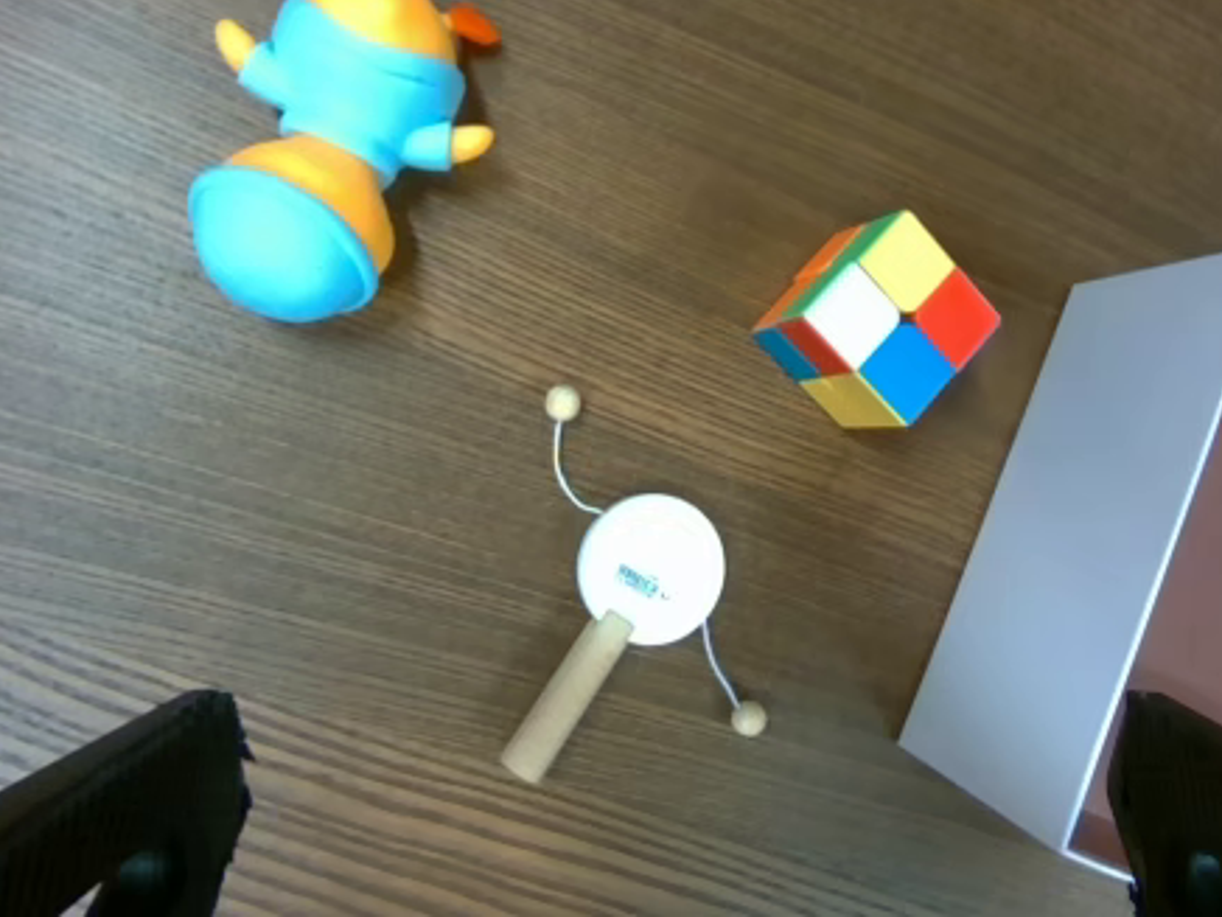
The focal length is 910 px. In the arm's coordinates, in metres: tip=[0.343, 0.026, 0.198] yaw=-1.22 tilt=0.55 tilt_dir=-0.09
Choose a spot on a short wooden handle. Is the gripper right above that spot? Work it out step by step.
Short wooden handle: at (589, 660)
Where the gripper would land: (517, 534)
Gap right in the image ~ 0.023 m
Gap up in the image ~ -0.040 m
Image right, in the arm's axes = (cos(yaw), sin(yaw)) = (cos(-1.22), sin(-1.22)) = (0.344, -0.939)
Image up, in the arm's axes = (-sin(yaw), cos(yaw)) = (0.939, 0.344)
Move = gap right * image right + gap up * image up = 0.023 * (0.344, -0.939) + (-0.040) * (0.939, 0.344) = (-0.030, -0.035) m
New position = tip + move = (0.343, 0.026) + (-0.030, -0.035) = (0.313, -0.009) m
Length of the move = sqrt((-0.030)**2 + (-0.035)**2) = 0.046 m
Lined up (within 0.02 m)? 0.046 >= 0.02, so no
